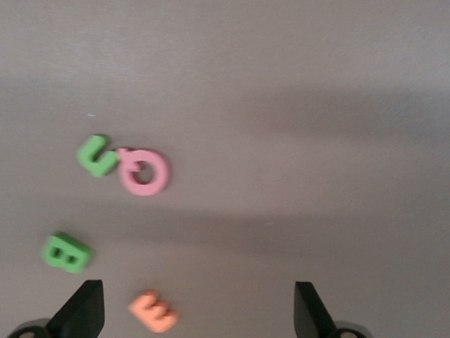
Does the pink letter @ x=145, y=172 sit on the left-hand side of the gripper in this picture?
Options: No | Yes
Yes
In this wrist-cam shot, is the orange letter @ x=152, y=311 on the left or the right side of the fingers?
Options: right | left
left
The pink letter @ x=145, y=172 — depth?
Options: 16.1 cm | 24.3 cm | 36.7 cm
24.3 cm
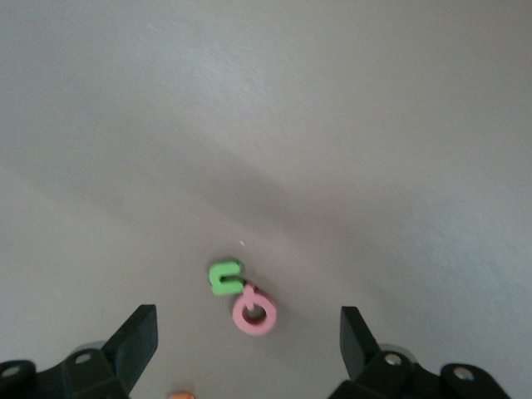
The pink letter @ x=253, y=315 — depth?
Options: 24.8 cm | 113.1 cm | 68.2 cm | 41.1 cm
24.8 cm
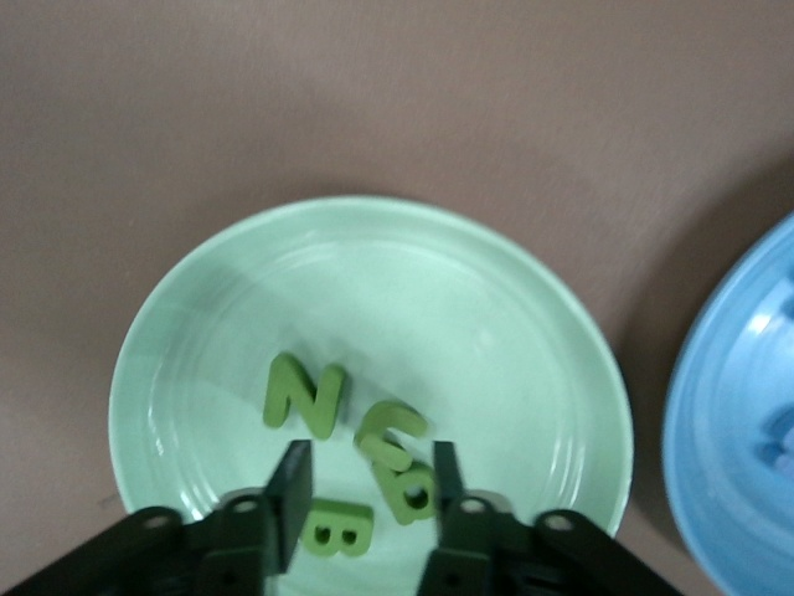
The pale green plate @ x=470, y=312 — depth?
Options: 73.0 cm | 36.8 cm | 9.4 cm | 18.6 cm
18.6 cm
